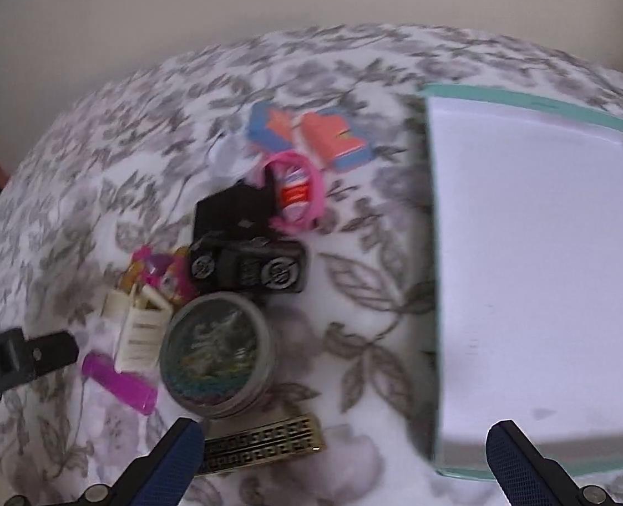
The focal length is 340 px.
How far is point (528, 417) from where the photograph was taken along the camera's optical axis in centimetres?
14.0

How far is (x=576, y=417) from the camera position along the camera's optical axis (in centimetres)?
13.1

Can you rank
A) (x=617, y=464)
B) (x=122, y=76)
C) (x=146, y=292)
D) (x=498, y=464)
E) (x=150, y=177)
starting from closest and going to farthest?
1. (x=498, y=464)
2. (x=617, y=464)
3. (x=146, y=292)
4. (x=150, y=177)
5. (x=122, y=76)

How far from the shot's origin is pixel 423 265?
0.206 meters

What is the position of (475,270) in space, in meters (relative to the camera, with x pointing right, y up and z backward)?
(0.100, -0.008, -0.193)

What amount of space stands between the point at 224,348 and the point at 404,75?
0.320m

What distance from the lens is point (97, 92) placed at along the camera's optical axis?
0.609 m

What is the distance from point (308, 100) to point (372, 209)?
164 millimetres

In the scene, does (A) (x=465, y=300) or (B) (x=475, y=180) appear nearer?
(A) (x=465, y=300)

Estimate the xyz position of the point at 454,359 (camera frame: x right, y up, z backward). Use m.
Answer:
(0.078, -0.056, -0.168)

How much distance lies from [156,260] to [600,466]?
30.7cm

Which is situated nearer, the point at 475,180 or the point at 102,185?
the point at 475,180

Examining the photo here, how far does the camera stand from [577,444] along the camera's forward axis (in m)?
0.122

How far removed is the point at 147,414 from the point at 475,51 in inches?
19.82

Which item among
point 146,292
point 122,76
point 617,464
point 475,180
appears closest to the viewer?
point 617,464

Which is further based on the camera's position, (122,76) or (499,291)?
(122,76)

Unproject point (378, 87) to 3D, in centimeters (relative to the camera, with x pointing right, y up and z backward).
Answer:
(6.3, 17.3, -31.9)

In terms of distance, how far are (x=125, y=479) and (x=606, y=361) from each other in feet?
0.786

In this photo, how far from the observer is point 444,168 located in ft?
0.792

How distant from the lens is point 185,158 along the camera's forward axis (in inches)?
12.89

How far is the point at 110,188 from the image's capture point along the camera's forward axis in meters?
0.341

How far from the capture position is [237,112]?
1.145ft

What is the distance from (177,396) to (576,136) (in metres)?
0.381
